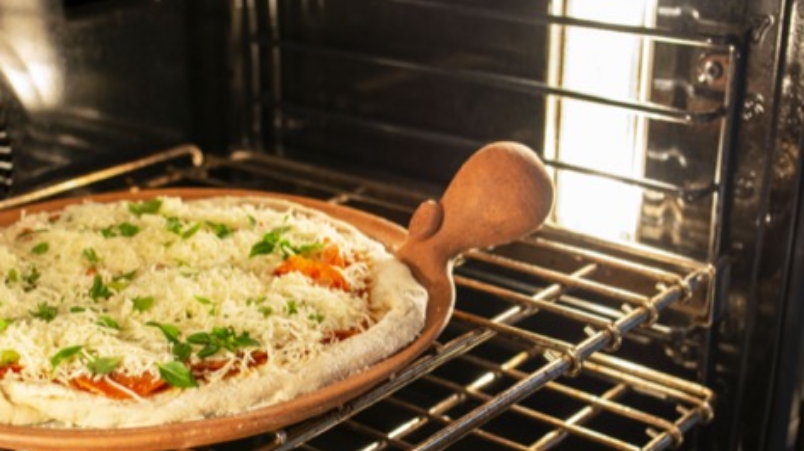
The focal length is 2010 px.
[INFO] the pizza crust distance from lens (cm): 96
[INFO] distance camera to the chopped herb at pixel (281, 245) (cm): 111
[INFO] the unbaked pizza at pixel (143, 313) depth (from camera) (cm): 104
[INFO] range the point at (782, 395) to the chopped herb at pixel (281, 245) (cm): 28
[INFO] the point at (448, 133) vs the point at (220, 371) depth delta (cm): 22
[INFO] the point at (174, 334) camera range (cm): 101
[INFO] depth at the point at (782, 395) (cm): 108
